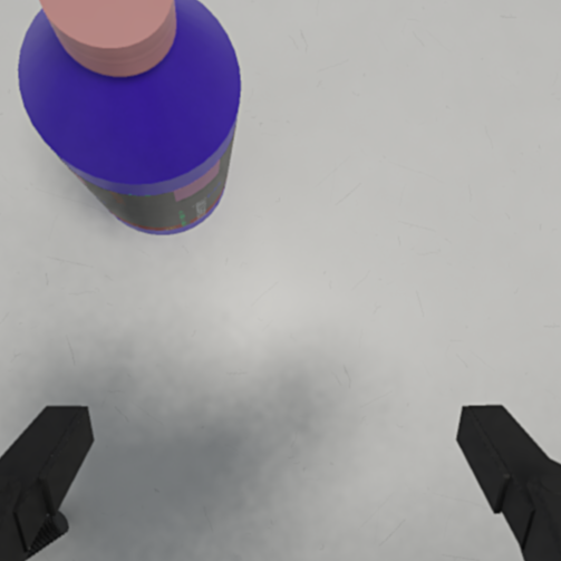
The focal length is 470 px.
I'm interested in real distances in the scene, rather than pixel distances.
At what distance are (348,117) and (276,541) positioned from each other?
0.768 feet

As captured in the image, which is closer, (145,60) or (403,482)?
(145,60)

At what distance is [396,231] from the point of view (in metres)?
0.269

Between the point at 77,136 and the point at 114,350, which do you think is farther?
the point at 114,350

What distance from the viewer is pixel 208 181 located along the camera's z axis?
18.0 centimetres

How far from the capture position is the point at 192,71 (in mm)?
135

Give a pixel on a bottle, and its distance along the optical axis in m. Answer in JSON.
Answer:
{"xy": [134, 96], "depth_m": 0.128}

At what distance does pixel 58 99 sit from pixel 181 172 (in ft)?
0.127

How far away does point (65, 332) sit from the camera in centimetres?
23.7

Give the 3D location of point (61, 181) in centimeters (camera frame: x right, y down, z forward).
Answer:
(-11.1, -5.0, 24.2)

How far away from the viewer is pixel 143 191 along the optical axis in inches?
6.22

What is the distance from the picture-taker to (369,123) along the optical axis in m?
0.270

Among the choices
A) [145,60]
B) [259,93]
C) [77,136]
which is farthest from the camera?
[259,93]

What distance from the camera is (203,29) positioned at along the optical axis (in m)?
0.142

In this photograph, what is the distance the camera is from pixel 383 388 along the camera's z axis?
0.261 metres

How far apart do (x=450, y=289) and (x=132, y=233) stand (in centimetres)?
17.9

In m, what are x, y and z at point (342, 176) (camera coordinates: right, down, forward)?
(0.035, -0.058, 0.266)

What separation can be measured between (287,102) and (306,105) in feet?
0.035
